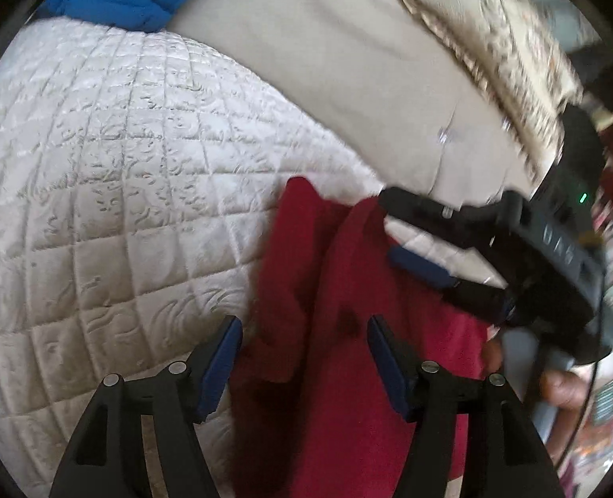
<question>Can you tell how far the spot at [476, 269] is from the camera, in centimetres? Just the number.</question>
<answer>46.7</answer>
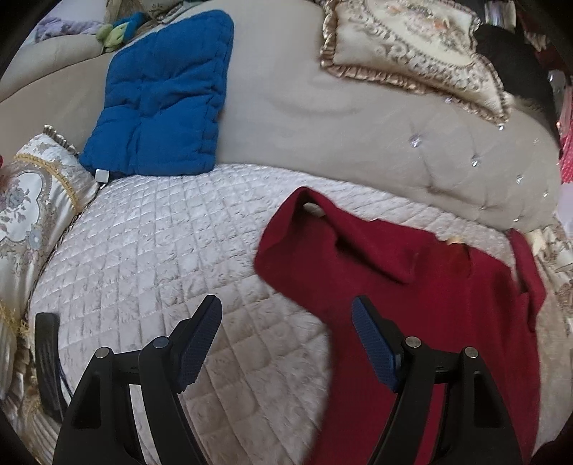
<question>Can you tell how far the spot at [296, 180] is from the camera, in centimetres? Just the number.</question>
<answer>45.3</answer>
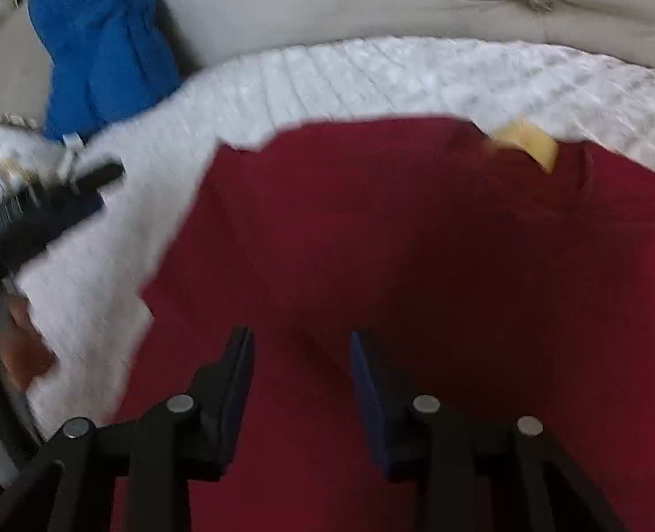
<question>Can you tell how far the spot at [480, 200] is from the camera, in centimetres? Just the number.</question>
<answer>15.5</answer>
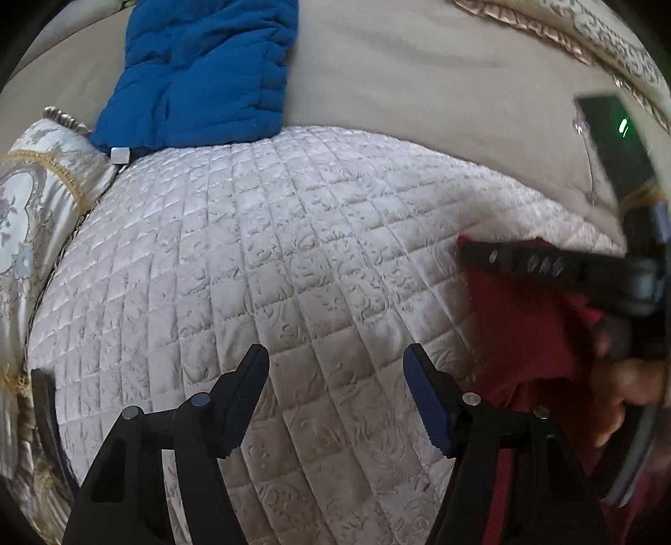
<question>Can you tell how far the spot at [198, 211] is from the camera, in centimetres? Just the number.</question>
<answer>23.4</answer>
